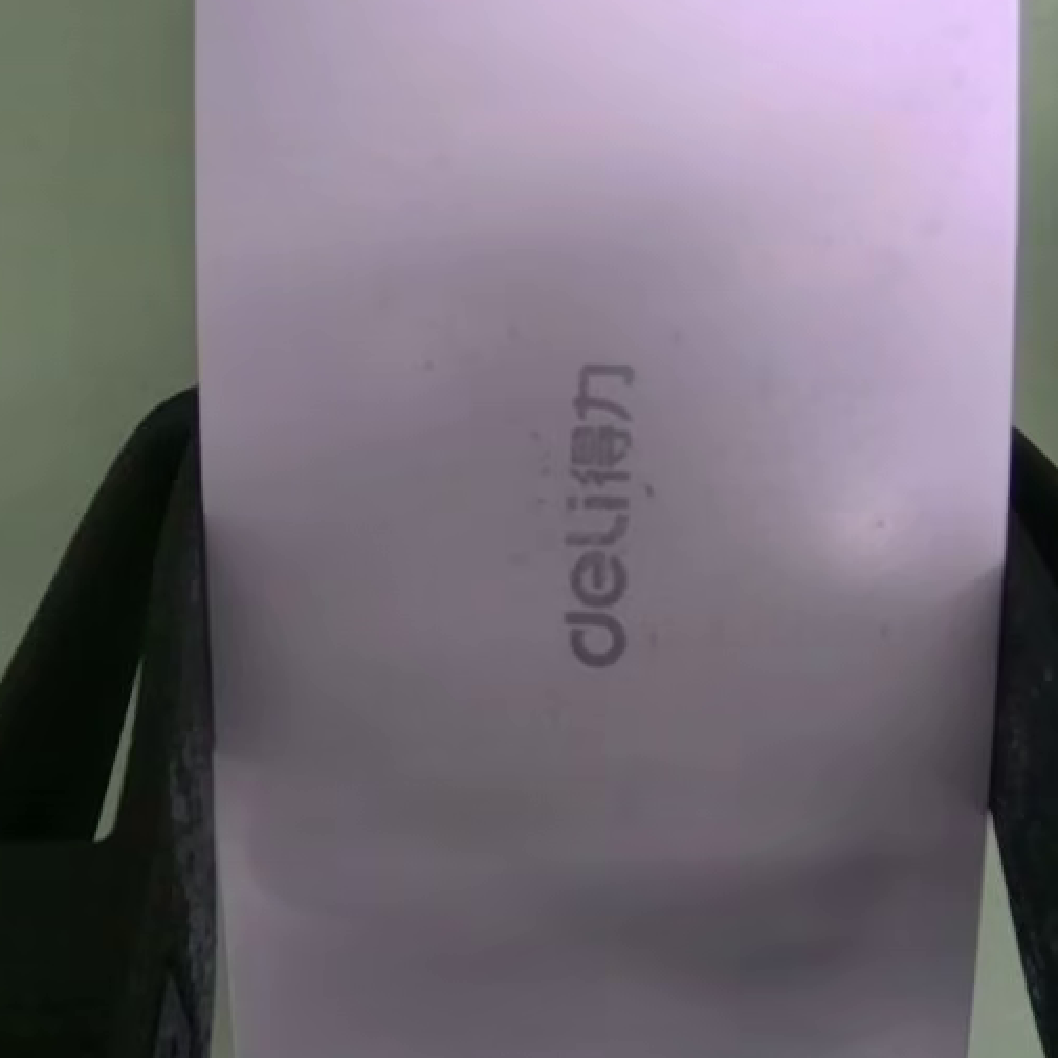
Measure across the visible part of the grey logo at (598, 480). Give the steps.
Actual size: about 2.4 cm
Edge pixels: (594, 667), (601, 365)
Apparent size = sqrt((601 - 594)^2 + (667 - 365)^2) = 302 px
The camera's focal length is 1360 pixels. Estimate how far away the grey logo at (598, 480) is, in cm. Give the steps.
Distance = focal length * actual size / apparent size = 1360 * 2.4 / 302 = 10.8 cm
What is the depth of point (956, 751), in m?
0.11
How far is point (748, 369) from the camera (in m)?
0.11
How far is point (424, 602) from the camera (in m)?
0.11
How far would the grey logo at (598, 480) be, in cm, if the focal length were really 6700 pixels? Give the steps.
Distance = focal length * actual size / apparent size = 6700 * 2.4 / 302 = 53.2 cm
